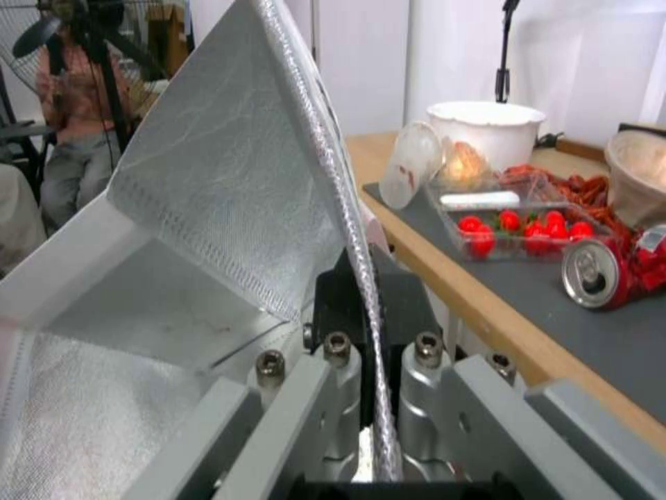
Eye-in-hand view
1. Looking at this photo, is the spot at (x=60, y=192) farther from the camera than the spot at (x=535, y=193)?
Yes.
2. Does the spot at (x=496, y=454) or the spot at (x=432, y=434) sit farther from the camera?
The spot at (x=432, y=434).
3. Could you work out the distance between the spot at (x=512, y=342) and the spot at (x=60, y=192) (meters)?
About 1.801 metres.
